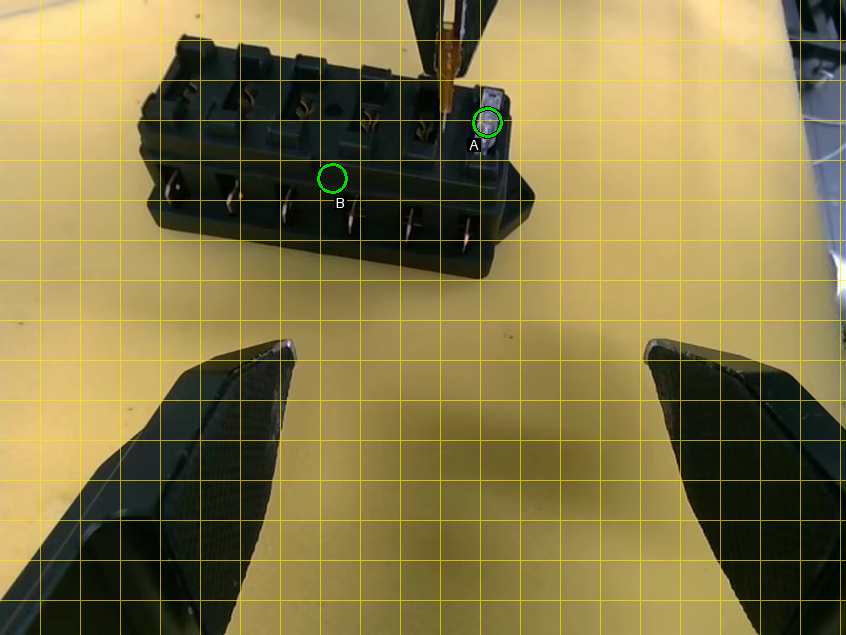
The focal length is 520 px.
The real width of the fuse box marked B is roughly 1.9 inches.
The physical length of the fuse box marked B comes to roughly 4.0 inches.
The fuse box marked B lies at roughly 4.9 inches from the camera.
